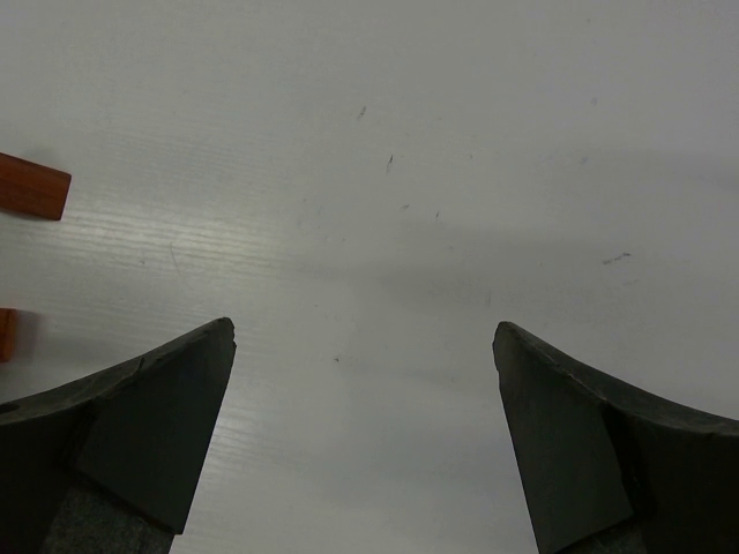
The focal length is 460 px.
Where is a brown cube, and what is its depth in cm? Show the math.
Pixel: (35, 189)
Opposite edges: (24, 213), (36, 164)
Span in pixels = √((36 - 24)² + (213 - 164)²) = 50 px
Physical span ≈ 2.9 cm
Distance = focal length × physical span / span in pixels = 460 × 2.9 / 50 = 26.7 cm
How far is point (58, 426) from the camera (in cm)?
7.0
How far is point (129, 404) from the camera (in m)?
0.089
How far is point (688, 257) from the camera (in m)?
0.276
